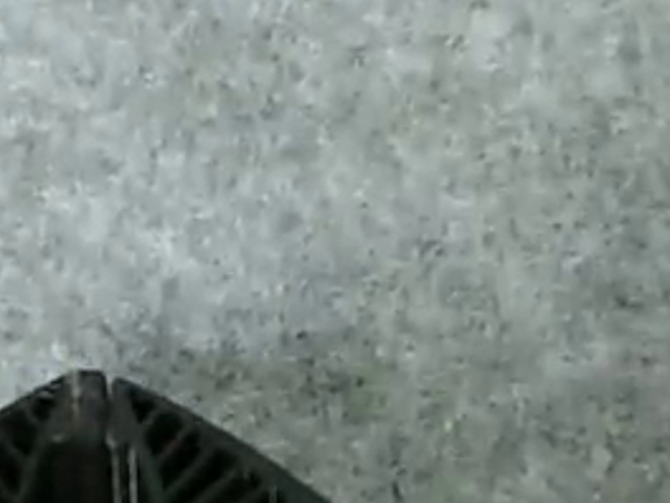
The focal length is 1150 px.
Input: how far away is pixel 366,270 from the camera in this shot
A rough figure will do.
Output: 5 inches.
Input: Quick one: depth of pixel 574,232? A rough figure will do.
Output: Roughly 5 inches from the viewpoint.
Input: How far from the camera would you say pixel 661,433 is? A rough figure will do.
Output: About 5 inches.
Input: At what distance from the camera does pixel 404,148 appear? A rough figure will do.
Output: Roughly 5 inches.
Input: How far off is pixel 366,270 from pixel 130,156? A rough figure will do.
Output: I get 1 inch.
